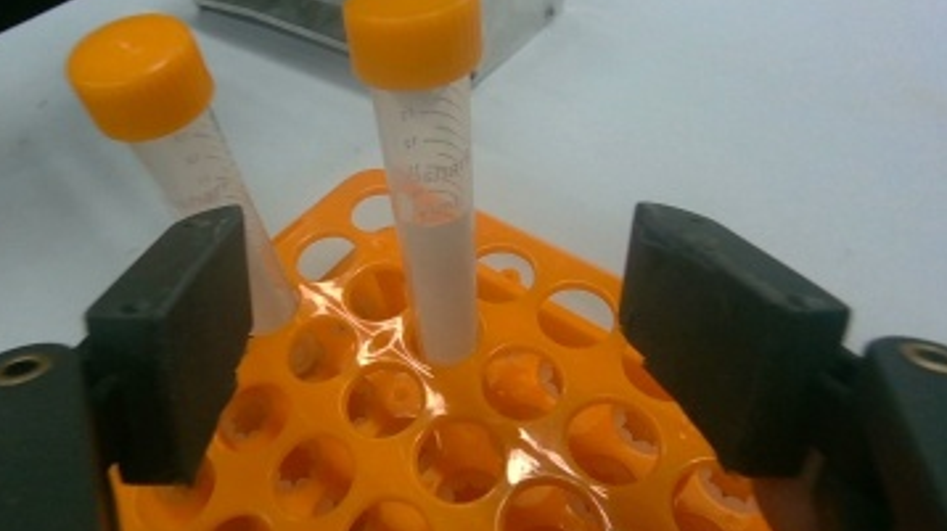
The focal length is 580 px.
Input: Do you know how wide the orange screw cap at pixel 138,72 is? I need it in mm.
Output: approximately 19 millimetres
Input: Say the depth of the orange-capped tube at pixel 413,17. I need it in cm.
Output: approximately 8.1 centimetres
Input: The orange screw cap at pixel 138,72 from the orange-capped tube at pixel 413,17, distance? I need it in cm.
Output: approximately 4.3 centimetres
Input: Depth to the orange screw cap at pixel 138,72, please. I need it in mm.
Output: approximately 87 millimetres
